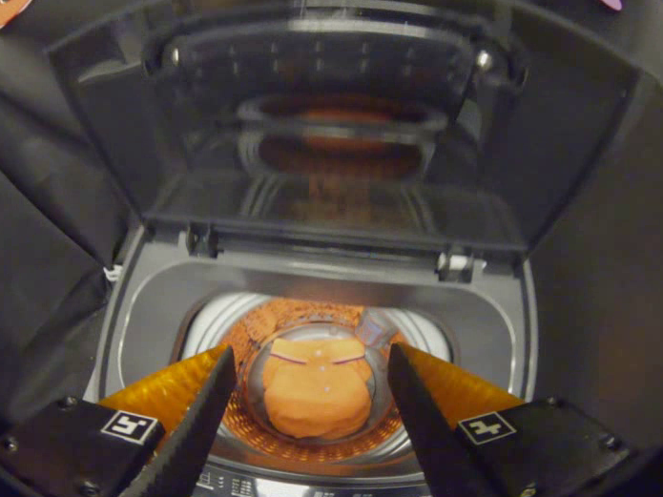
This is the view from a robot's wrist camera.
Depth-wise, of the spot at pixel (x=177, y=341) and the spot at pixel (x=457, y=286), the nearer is the spot at pixel (x=457, y=286).
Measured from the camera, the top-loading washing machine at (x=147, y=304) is 24.1 cm away.
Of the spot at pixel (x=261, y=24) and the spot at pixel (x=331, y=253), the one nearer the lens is the spot at pixel (x=261, y=24).
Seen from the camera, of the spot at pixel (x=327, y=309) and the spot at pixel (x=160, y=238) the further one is the spot at pixel (x=327, y=309).
